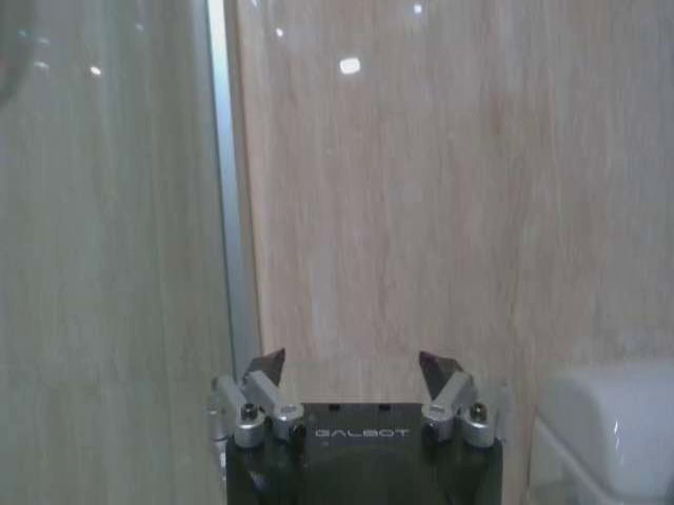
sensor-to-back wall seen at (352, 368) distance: 49.2 cm.
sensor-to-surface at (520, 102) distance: 48.4 cm.
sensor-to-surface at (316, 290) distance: 49.6 cm.
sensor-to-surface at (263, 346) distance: 49.5 cm.
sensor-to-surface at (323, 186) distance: 49.8 cm.
